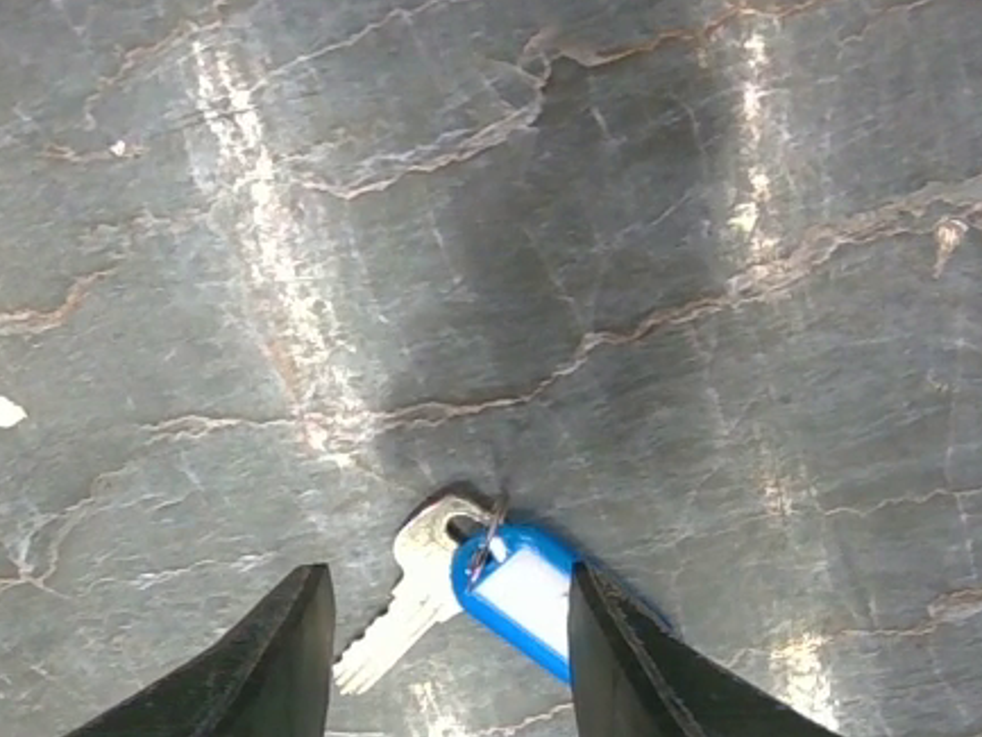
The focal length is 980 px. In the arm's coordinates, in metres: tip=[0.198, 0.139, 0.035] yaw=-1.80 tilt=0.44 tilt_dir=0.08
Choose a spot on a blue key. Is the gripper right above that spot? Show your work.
Blue key: at (518, 597)
Spot straight below the gripper: (470, 511)
Gap right in the picture ≈ 0.009 m
Gap up in the picture ≈ -0.015 m
Picture right, in the arm's axes = (cos(yaw), sin(yaw)) = (cos(-1.80), sin(-1.80)) = (-0.227, -0.974)
Picture up, in the arm's axes = (-sin(yaw), cos(yaw)) = (0.974, -0.227)
Move = gap right · picture right + gap up · picture up = 0.009 · (-0.227, -0.974) + (-0.015) · (0.974, -0.227) = (-0.017, -0.005) m
Target = tip + move = (0.198, 0.139) + (-0.017, -0.005) = (0.181, 0.134) m
Length of the move = √((-0.017)² + (-0.005)²) = 0.018 m
Lined up (within 0.02 m)? 0.018 < 0.02, so yes
